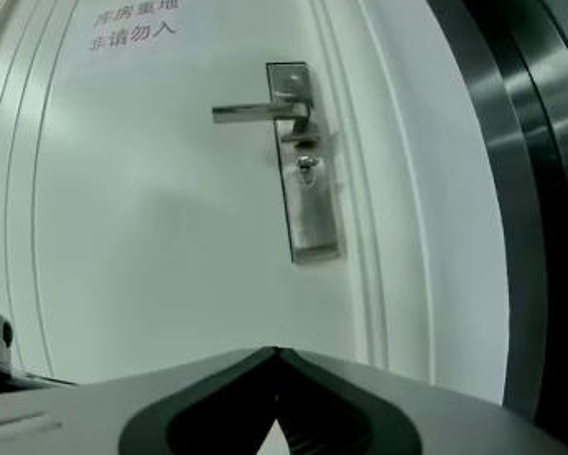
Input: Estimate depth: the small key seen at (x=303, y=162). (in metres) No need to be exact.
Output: 0.37 m
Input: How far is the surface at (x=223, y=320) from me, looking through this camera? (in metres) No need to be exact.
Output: 0.34 m
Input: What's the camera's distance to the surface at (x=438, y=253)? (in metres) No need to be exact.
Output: 0.33 m
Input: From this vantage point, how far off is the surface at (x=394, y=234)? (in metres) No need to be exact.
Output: 0.33 m
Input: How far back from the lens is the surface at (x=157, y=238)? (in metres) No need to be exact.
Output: 0.35 m
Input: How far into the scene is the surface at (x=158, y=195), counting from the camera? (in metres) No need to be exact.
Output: 0.35 m
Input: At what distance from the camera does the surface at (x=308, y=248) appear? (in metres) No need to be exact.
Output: 0.35 m
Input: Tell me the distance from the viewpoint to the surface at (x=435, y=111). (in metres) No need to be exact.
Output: 0.36 m
